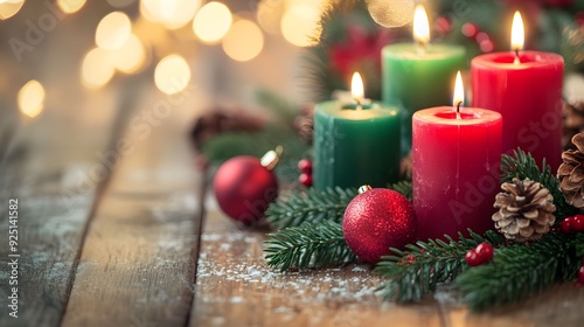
- Distance of the red glitter ornament at x=379, y=223 from the lens?
- 1095 mm.
- Report the longest visible dimension of the lit candle at x=454, y=167.
- 127 mm.
- I need the length of the green candle at x=419, y=74.
- 127 mm.
- Would you mind estimating how wide the lit candle at x=454, y=167 is?
- 67 mm.
- For this image, determine the depth of the green candle at x=419, y=74.
- 1229 mm.
- Any idea how wide the red glitter ornament at x=379, y=223 is?
- 52 mm.
- the depth at the evergreen sprig at x=426, y=265?
- 1061 mm.
- More than 140 mm wide: is that true of the tall red candle at x=523, y=98? (Y/N)
- N.
